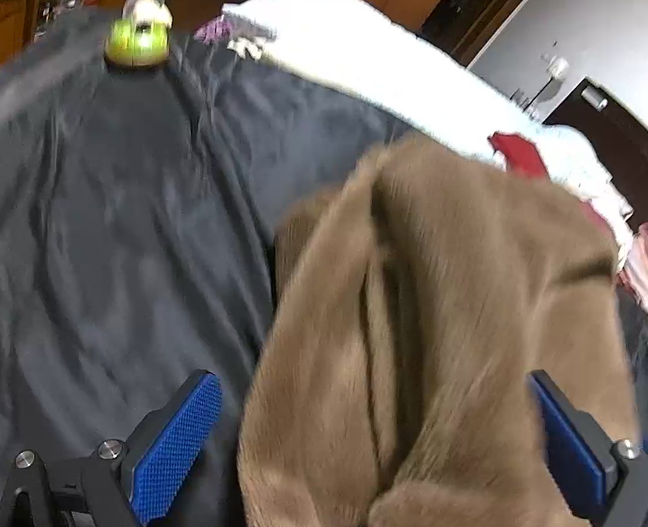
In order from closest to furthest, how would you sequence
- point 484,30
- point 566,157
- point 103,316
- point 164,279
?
point 103,316 → point 164,279 → point 566,157 → point 484,30

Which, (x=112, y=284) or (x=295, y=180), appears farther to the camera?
(x=295, y=180)

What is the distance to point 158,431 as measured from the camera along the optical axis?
7.6cm

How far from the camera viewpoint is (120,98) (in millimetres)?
235

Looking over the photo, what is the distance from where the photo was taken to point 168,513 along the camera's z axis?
11.3 cm

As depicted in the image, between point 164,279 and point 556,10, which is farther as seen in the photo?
point 556,10

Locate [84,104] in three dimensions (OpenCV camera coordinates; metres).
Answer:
(-0.196, -0.125, 0.215)

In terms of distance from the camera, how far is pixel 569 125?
1878 mm

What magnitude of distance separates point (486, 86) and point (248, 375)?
2.048 meters

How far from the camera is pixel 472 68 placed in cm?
328.5

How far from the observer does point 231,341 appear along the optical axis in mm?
175

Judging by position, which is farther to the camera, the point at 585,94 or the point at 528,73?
the point at 528,73

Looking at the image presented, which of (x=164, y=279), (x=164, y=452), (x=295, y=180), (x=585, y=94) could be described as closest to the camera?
(x=164, y=452)

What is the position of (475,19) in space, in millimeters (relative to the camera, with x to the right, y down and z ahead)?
(1636, -2829, 3100)

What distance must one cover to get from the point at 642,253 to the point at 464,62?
123.31 inches

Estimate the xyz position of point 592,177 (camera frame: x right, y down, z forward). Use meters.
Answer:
(1.276, -0.431, 1.316)

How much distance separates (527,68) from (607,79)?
961 millimetres

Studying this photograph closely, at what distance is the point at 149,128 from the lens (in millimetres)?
233

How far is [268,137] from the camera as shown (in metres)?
0.286

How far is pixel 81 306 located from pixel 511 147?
126.6cm

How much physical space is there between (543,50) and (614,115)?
4.008 feet

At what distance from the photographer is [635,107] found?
4.565 ft

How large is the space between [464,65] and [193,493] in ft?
14.145
